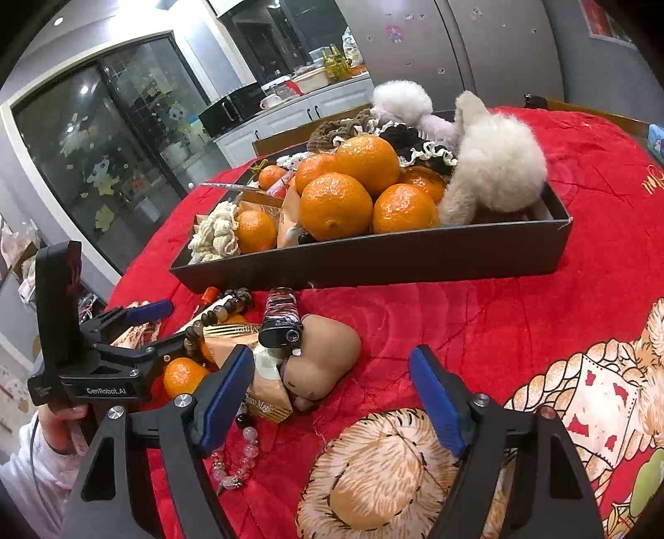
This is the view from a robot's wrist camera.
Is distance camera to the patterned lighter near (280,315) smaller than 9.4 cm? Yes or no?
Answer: No.
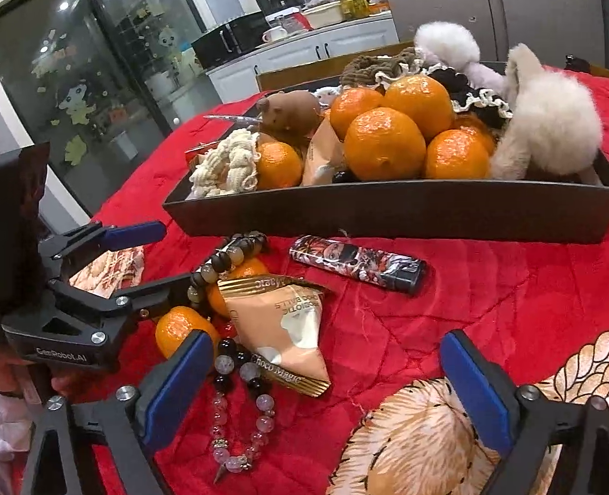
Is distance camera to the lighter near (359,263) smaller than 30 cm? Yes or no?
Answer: Yes.
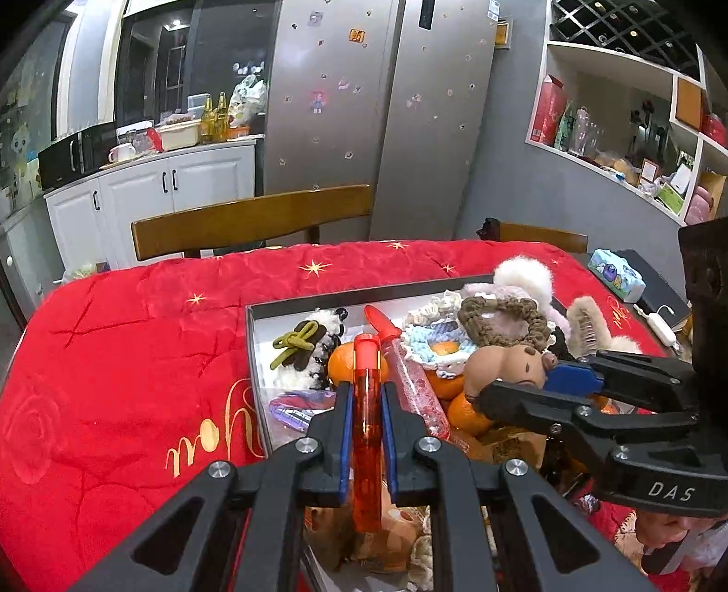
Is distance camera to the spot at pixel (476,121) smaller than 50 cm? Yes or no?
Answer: No.
